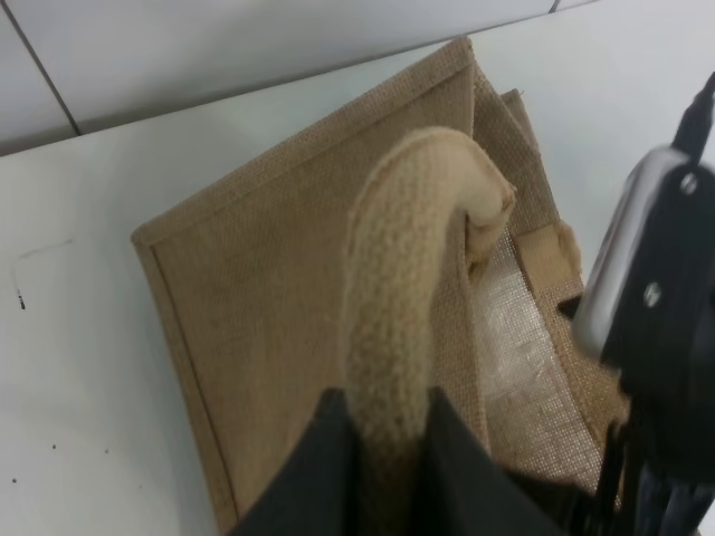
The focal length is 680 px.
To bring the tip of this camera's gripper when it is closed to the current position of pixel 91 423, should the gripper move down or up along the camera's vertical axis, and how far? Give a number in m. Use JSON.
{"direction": "down", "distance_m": 0.053}

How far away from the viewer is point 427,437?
101 millimetres

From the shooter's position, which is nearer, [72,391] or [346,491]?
[346,491]

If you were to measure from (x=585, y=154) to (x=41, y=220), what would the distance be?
13.96 inches

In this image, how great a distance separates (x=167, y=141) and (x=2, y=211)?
0.337ft

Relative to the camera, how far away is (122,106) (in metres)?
0.439

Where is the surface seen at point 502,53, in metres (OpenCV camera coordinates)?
(0.097, -0.155, 0.481)

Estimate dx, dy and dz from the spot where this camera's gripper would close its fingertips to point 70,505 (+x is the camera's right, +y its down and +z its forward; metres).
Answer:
(-0.159, 0.094, 0.241)

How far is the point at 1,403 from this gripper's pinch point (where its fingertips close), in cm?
32.4

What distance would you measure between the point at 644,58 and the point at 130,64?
1.167ft

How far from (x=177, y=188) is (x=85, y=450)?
0.160m

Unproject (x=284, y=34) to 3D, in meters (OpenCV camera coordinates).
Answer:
(-0.049, -0.148, 0.422)

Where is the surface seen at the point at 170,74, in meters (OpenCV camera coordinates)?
(-0.120, -0.123, 0.422)

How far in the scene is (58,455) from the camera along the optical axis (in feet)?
1.217

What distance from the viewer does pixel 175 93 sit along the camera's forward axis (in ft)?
1.456

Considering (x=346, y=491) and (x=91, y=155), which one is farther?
(x=91, y=155)

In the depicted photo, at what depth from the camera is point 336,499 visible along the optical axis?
3.33 inches

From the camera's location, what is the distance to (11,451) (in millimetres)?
369

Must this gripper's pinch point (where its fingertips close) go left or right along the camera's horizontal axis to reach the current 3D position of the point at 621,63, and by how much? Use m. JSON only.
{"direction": "right", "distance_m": 0.183}

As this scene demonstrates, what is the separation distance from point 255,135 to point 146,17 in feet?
0.313

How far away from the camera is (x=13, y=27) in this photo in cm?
34.4

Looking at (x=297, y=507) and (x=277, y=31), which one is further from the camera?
(x=277, y=31)

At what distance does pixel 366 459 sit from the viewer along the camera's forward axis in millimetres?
99

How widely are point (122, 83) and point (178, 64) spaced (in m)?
0.036

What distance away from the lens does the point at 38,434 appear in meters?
0.372
